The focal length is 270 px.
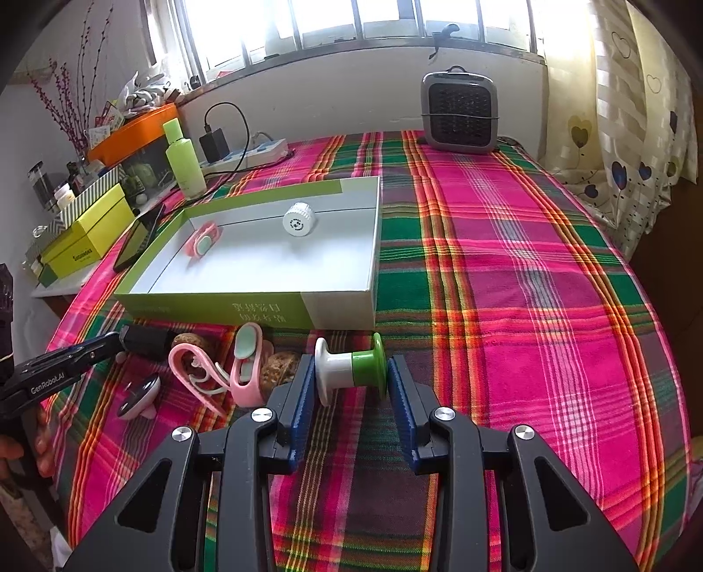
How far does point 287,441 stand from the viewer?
69 millimetres

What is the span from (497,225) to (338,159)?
270 millimetres

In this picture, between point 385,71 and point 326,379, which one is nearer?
point 326,379

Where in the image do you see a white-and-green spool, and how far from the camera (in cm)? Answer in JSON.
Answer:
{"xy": [349, 368], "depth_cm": 11.8}

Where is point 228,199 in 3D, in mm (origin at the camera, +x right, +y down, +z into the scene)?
(-136, -108, 268)

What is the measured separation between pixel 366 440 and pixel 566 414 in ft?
0.37

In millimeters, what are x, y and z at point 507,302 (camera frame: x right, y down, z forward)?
(107, 5, 161)

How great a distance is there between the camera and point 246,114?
0.54 metres

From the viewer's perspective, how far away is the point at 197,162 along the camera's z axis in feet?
1.24

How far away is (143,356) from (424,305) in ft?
0.76

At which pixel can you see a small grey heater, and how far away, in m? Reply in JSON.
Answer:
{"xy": [459, 112], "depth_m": 0.306}

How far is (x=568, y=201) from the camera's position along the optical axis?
9.37 inches

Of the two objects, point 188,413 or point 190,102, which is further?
point 190,102

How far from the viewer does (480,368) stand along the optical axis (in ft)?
0.45

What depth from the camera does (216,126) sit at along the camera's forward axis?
56.1 cm

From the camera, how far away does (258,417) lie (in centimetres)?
7.4

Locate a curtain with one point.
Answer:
(637, 109)

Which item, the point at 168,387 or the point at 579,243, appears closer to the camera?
the point at 168,387

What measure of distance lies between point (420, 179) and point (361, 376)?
0.848ft

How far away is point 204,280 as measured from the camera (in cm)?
22.9
